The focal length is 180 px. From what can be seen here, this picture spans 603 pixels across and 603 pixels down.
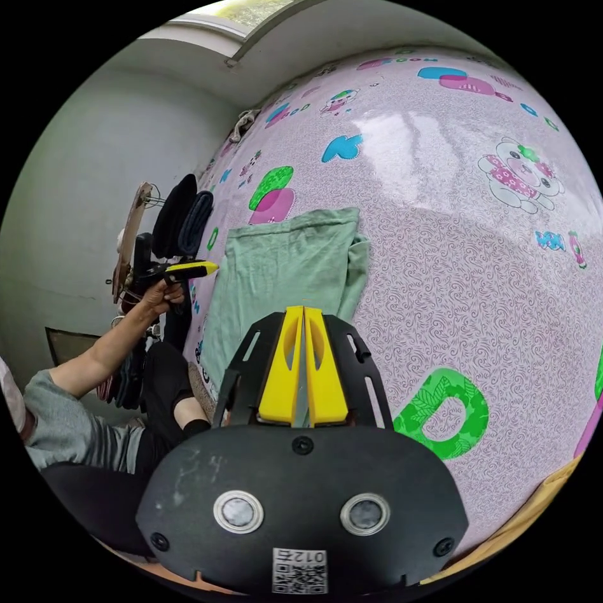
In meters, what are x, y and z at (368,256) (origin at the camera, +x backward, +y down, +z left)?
(-0.282, -0.076, -0.111)

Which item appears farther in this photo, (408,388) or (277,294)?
(277,294)

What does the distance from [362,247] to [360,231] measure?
0.058 meters

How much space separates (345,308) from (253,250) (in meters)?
0.347

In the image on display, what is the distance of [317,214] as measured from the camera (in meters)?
0.340

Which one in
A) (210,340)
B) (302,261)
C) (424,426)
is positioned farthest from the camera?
(210,340)

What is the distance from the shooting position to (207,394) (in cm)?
59.2

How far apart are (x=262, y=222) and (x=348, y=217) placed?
1.087ft

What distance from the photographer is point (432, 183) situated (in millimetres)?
231

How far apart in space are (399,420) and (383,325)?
15.3 cm

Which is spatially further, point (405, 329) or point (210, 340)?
point (210, 340)

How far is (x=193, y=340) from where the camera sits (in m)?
0.786

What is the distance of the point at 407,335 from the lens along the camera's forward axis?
23.8 centimetres

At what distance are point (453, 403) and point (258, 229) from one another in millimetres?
600

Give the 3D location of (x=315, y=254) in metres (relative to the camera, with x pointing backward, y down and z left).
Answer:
(-0.344, -0.091, -0.028)

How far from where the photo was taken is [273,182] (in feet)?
1.837

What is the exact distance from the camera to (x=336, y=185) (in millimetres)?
374

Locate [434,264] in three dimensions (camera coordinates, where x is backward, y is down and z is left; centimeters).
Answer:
(-22.5, -5.7, -19.9)

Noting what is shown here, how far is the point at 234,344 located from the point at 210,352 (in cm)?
17.1

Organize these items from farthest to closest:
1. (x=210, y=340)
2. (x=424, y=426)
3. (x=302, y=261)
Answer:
(x=210, y=340) → (x=302, y=261) → (x=424, y=426)

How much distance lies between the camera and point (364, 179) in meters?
0.327

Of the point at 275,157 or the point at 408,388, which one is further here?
the point at 275,157

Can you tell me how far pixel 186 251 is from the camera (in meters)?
0.957
